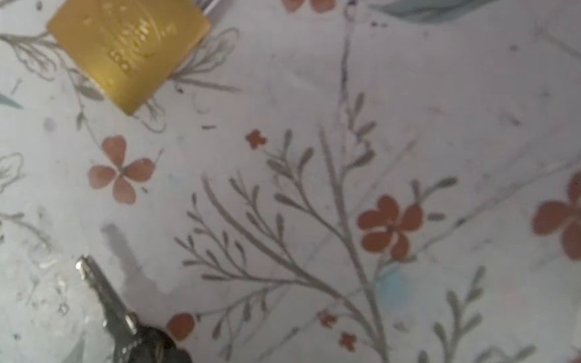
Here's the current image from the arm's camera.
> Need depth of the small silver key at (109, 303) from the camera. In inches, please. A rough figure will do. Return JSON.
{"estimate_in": 4}
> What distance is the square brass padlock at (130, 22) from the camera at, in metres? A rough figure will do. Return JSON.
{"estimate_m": 0.08}
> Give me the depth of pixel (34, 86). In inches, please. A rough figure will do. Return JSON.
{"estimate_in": 3}
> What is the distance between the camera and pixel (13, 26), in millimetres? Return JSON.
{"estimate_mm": 84}
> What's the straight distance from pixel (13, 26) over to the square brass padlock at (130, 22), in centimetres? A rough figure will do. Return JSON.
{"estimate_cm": 3}
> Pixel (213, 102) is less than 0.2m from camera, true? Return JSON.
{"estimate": true}
